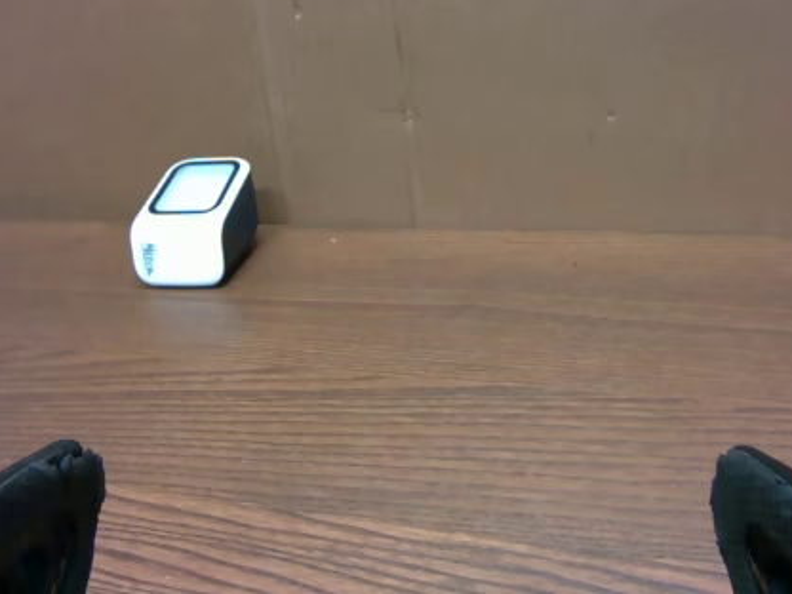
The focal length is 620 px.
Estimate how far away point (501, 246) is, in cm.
59.9
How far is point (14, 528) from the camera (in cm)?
7.6
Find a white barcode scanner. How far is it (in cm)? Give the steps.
Pixel: (198, 219)
Opposite edges: (134, 222), (256, 222)
Apparent size = 256 - 134 = 122 px
Real size ~ 11.1 cm
Depth = focal length * real size / apparent size = 620 * 11.1 / 122 = 56.4 cm
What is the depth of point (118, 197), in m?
0.754
